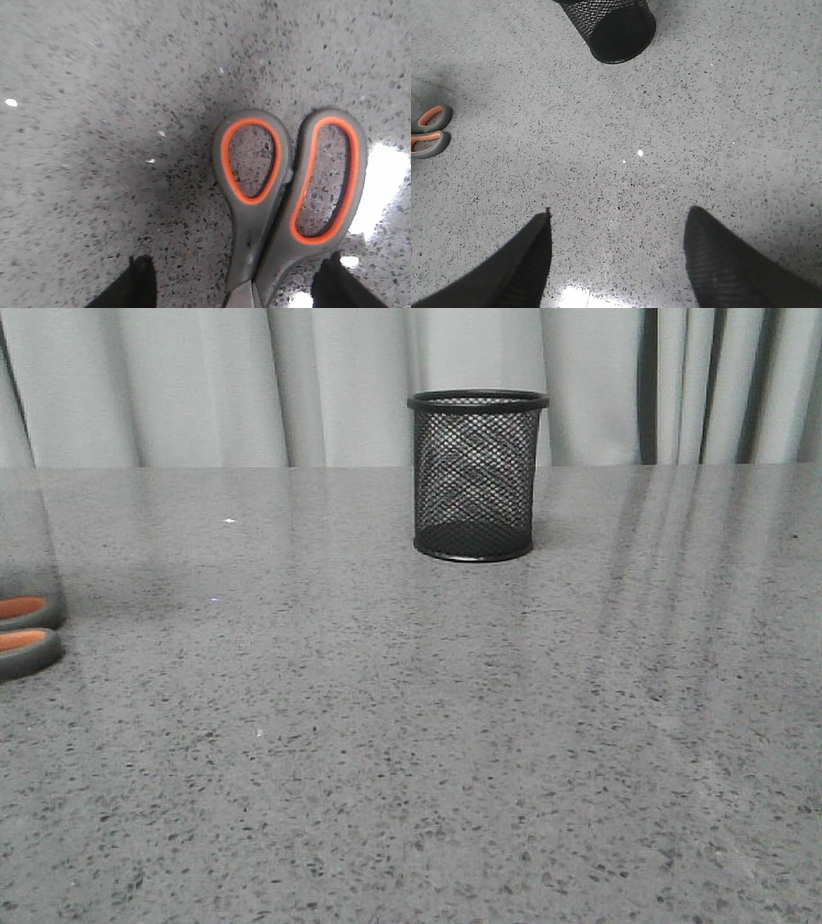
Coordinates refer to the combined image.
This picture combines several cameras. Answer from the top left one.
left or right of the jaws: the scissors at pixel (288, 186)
right
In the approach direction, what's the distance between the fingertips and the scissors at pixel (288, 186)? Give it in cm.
8.8 centimetres
